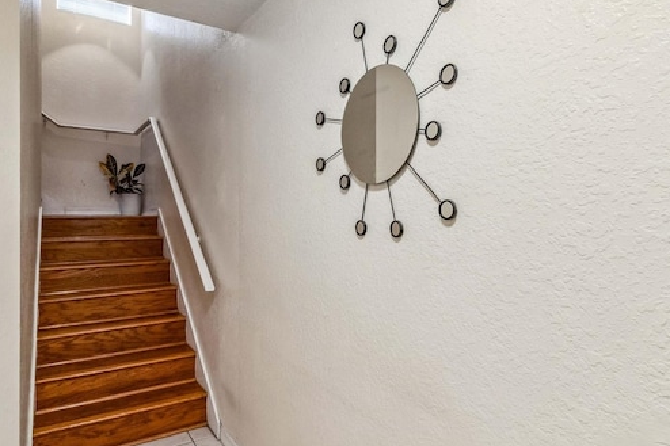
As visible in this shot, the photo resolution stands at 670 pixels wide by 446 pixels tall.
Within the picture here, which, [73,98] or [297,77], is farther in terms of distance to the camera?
[73,98]

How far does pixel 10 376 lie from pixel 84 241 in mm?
1687

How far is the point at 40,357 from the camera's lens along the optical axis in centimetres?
216

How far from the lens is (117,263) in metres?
2.83

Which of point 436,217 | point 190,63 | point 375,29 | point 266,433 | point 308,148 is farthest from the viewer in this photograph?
point 190,63

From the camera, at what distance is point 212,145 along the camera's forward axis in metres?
2.32

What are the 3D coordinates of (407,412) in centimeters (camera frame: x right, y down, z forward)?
(19, 51, 104)

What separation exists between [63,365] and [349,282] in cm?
203

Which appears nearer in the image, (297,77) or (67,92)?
(297,77)

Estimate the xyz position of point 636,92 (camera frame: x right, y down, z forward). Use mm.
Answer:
(472, -203, 648)

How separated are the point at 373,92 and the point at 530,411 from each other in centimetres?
88

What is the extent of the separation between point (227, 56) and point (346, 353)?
5.62 feet

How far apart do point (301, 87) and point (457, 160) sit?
2.61ft

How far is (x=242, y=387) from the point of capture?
1.96 metres

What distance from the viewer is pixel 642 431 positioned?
2.07 feet

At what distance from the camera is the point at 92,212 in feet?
13.0

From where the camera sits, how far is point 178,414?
7.44ft

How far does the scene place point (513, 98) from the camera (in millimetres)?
816

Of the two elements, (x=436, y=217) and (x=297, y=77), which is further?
(x=297, y=77)

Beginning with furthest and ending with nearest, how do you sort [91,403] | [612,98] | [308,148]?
[91,403]
[308,148]
[612,98]

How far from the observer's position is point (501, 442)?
0.83 m

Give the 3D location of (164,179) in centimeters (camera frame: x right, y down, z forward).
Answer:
(-151, -38, 335)

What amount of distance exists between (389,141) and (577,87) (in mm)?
453
